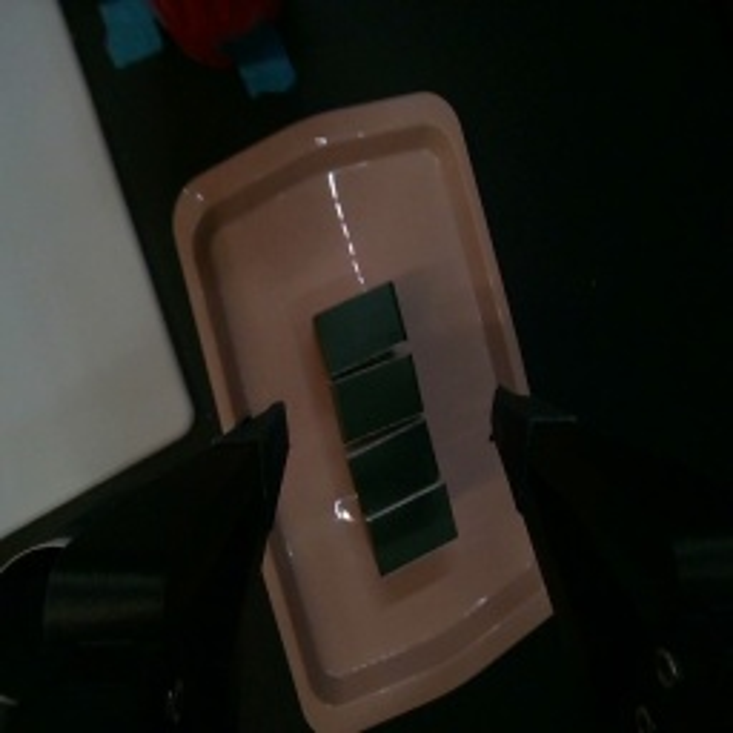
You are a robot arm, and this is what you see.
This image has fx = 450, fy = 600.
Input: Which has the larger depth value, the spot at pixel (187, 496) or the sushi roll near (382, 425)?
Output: The sushi roll near (382, 425) is farther.
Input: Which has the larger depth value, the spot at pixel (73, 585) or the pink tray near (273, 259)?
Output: The pink tray near (273, 259) is farther.
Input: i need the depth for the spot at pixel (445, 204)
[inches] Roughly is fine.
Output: Roughly 9 inches.
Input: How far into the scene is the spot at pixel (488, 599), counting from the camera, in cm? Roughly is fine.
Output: 24 centimeters.
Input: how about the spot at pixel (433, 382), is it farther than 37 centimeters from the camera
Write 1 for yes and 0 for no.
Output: 0
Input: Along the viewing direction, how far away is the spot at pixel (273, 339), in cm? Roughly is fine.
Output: 22 centimeters from the camera.
